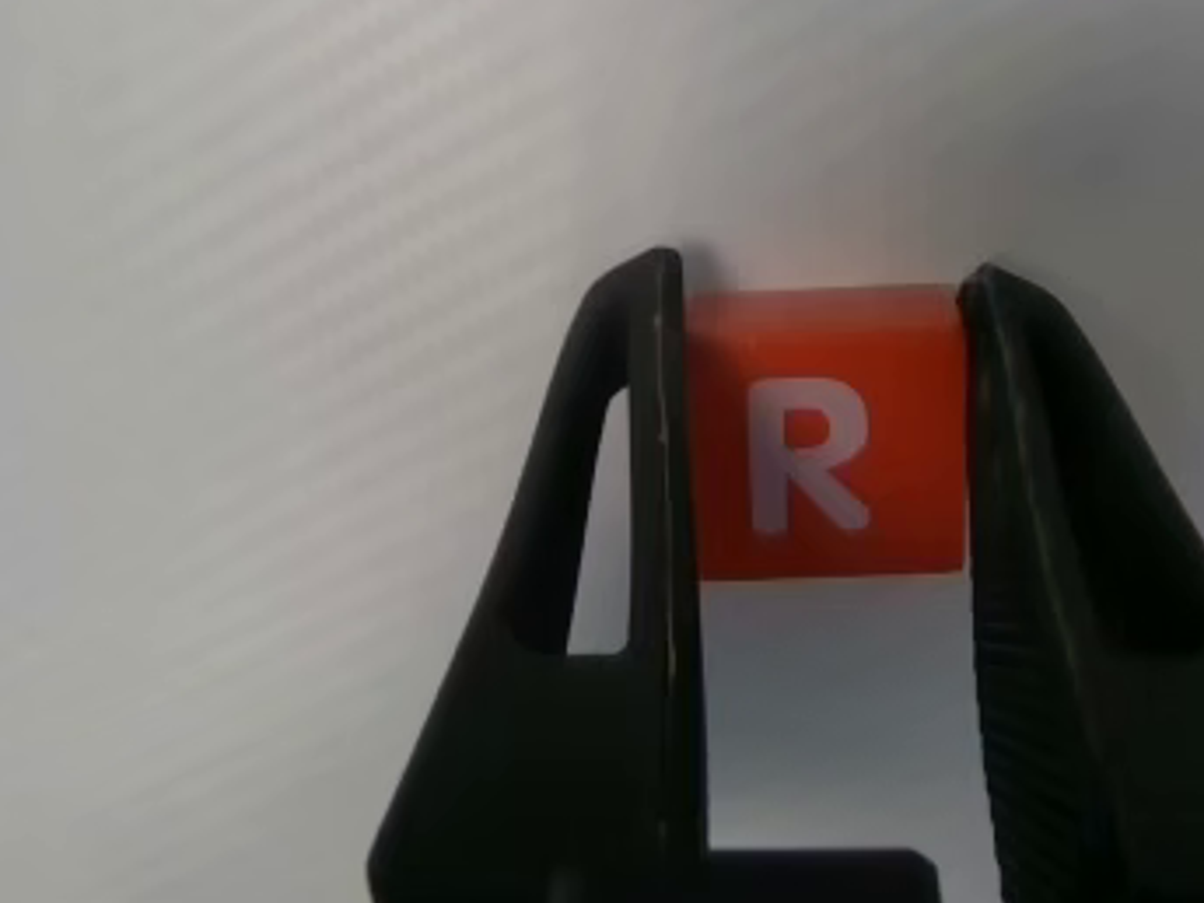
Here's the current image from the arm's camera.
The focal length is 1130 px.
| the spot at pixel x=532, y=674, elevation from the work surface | 5 centimetres |
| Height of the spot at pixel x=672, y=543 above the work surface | 4 centimetres |
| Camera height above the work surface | 12 centimetres |
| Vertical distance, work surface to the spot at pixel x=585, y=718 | 6 centimetres |
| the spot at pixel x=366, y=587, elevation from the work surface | 0 centimetres |
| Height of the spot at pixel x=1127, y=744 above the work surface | 6 centimetres |
